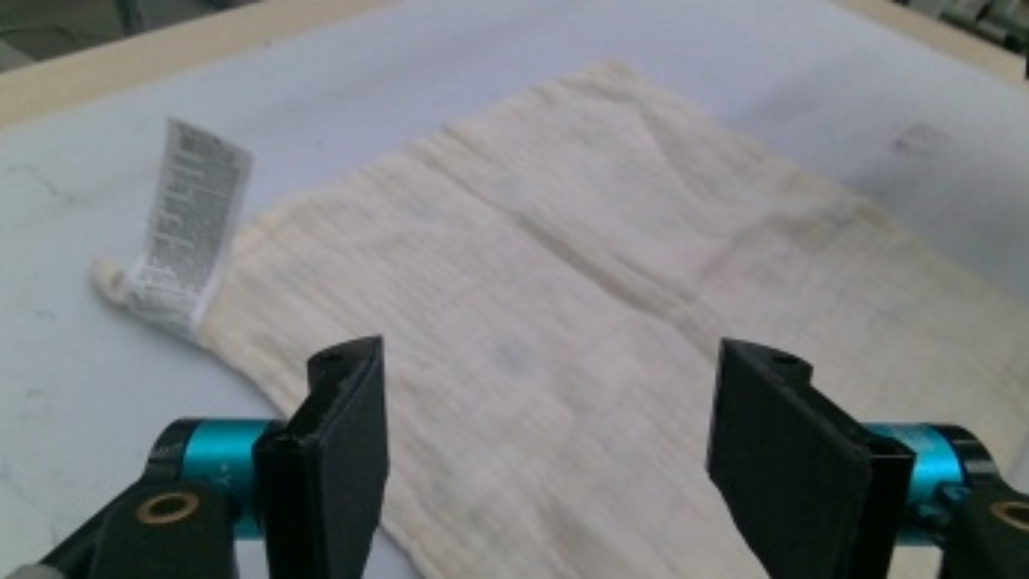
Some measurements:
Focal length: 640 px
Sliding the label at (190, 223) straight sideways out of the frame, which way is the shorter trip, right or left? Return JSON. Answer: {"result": "left"}
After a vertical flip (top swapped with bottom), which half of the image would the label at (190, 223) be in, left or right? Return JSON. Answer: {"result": "left"}
